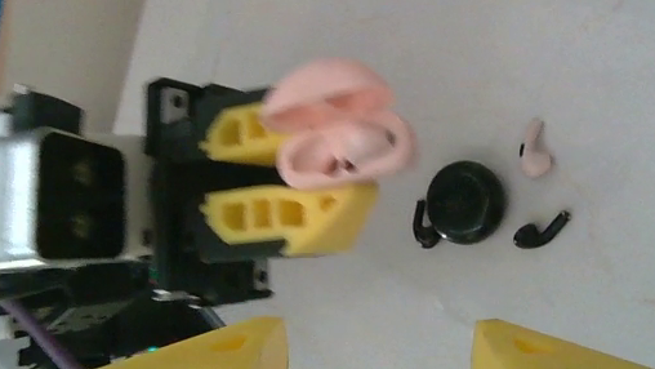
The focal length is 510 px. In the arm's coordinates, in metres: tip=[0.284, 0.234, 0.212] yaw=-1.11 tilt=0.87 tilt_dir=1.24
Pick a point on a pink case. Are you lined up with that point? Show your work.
Pink case: at (330, 102)
Where the gripper would land if lowered vertically: (639, 263)
Offset right in the image: about -0.054 m
Offset up in the image: about 0.059 m
Image right, in the arm's axes = (cos(yaw), sin(yaw)) = (cos(-1.11), sin(-1.11)) = (0.445, -0.896)
Image up, in the arm's axes = (-sin(yaw), cos(yaw)) = (0.896, 0.445)
Move = offset right * image right + offset up * image up = -0.054 * (0.445, -0.896) + 0.059 * (0.896, 0.445) = (0.029, 0.075) m
New position = tip + move = (0.284, 0.234) + (0.029, 0.075) = (0.313, 0.309) m
Length of the move = sqrt(0.029^2 + 0.075^2) = 0.080 m
Lined up (within 0.02 m)? 0.080 >= 0.02, so no
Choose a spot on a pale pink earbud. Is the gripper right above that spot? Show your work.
Pale pink earbud: at (537, 160)
Where the gripper would land if lowered vertically: (639, 263)
Offset right in the image: about -0.047 m
Offset up in the image: about 0.052 m
Image right, in the arm's axes = (cos(yaw), sin(yaw)) = (cos(-1.11), sin(-1.11)) = (0.445, -0.896)
Image up, in the arm's axes = (-sin(yaw), cos(yaw)) = (0.896, 0.445)
Move = offset right * image right + offset up * image up = -0.047 * (0.445, -0.896) + 0.052 * (0.896, 0.445) = (0.026, 0.065) m
New position = tip + move = (0.284, 0.234) + (0.026, 0.065) = (0.310, 0.299) m
Length of the move = sqrt(0.026^2 + 0.065^2) = 0.070 m
Lined up (within 0.02 m)? 0.070 >= 0.02, so no
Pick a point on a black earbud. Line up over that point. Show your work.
Black earbud: at (527, 238)
Where the gripper would land if lowered vertically: (639, 263)
Offset right in the image: about -0.053 m
Offset up in the image: about 0.011 m
Image right, in the arm's axes = (cos(yaw), sin(yaw)) = (cos(-1.11), sin(-1.11)) = (0.445, -0.896)
Image up, in the arm's axes = (-sin(yaw), cos(yaw)) = (0.896, 0.445)
Move = offset right * image right + offset up * image up = -0.053 * (0.445, -0.896) + 0.011 * (0.896, 0.445) = (-0.014, 0.052) m
New position = tip + move = (0.284, 0.234) + (-0.014, 0.052) = (0.270, 0.286) m
Length of the move = sqrt((-0.014)^2 + 0.052^2) = 0.054 m
Lined up before the move (within 0.02 m)? 0.054 >= 0.02, so no
